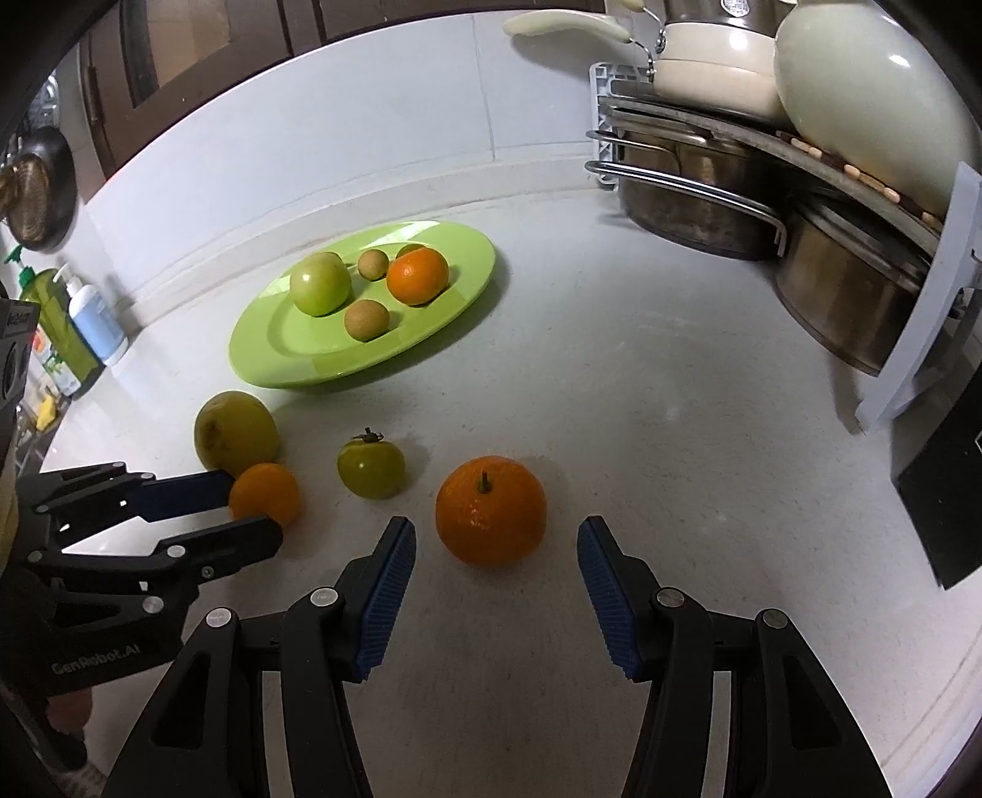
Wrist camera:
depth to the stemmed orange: 119 millimetres.
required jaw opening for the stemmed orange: 39 millimetres.
